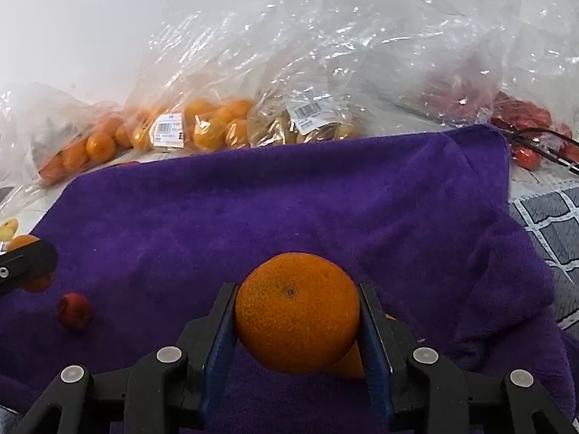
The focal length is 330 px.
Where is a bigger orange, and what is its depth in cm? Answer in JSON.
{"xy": [296, 316], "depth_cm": 9.1}
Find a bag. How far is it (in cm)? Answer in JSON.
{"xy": [521, 122], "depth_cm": 24.7}
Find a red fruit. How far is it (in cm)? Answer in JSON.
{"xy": [75, 312], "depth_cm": 15.9}
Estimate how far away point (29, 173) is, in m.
0.320
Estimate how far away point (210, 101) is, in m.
0.332
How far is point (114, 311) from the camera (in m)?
0.176
